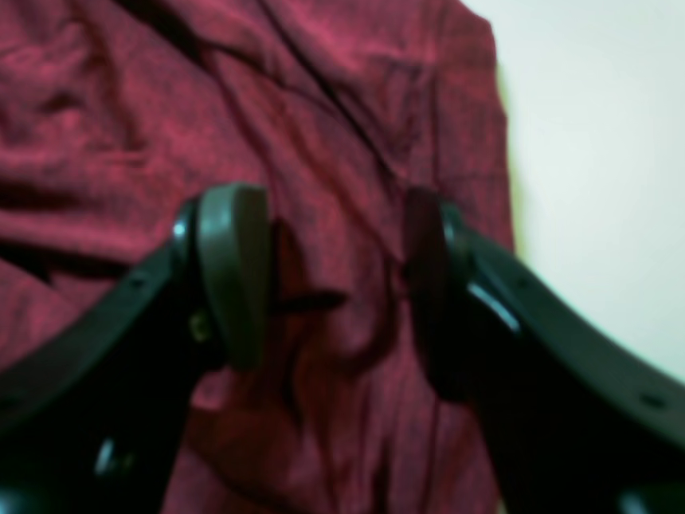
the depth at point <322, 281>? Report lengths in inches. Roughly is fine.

5 in

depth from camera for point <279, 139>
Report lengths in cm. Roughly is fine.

12 cm

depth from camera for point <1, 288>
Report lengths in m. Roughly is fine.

0.12 m

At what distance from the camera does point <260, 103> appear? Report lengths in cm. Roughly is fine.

13 cm

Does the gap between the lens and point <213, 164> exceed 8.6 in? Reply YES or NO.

NO

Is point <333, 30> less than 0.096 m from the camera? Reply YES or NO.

NO

